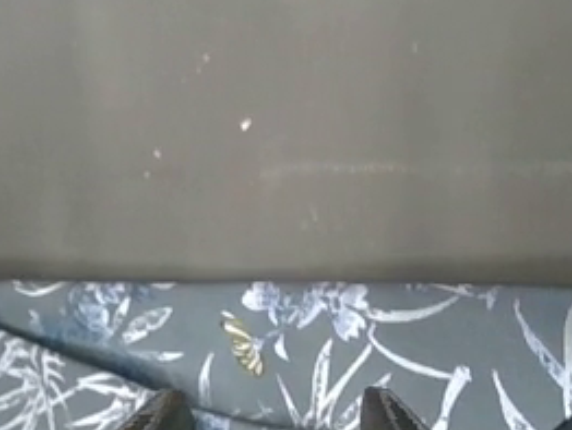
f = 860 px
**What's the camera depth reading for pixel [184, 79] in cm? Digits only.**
22.4

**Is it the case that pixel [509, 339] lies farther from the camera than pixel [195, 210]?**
no

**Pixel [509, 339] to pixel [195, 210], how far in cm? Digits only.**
9.0

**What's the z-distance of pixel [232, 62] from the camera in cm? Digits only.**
21.5

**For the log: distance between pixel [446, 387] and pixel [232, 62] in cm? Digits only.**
9.5

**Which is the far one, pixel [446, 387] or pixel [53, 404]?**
pixel [53, 404]

